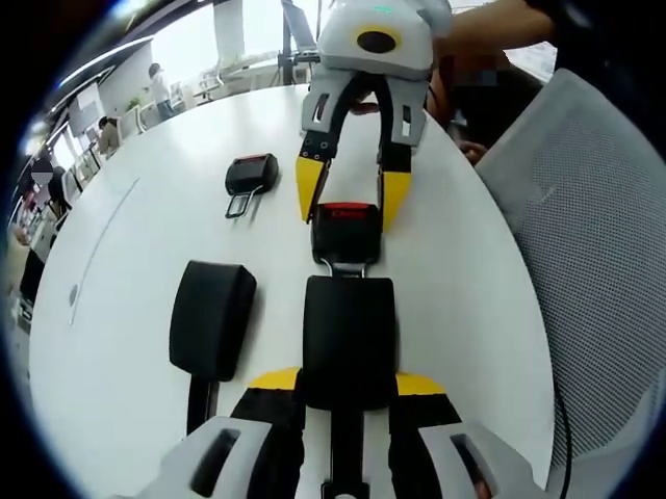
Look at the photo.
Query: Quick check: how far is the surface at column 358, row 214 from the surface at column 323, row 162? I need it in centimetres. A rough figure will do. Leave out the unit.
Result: 5
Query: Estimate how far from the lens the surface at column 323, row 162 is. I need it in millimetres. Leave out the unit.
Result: 153
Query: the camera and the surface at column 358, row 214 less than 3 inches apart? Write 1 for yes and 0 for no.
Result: 0
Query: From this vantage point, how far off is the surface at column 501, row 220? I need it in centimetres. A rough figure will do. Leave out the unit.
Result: 20
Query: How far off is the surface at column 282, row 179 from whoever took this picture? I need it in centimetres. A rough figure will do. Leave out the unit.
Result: 22
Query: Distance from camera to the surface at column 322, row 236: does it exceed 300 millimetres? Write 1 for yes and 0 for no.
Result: 0
